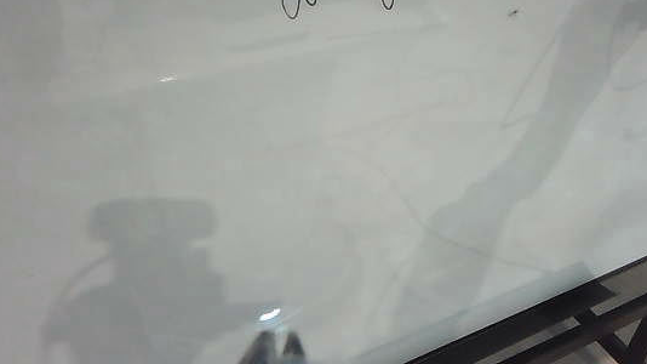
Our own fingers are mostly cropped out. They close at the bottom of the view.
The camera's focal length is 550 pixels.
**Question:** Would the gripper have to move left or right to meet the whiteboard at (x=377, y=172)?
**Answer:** right

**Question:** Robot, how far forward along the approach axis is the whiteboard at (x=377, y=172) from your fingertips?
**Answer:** 13.2 in

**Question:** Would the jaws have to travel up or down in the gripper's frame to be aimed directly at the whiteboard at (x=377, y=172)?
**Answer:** down

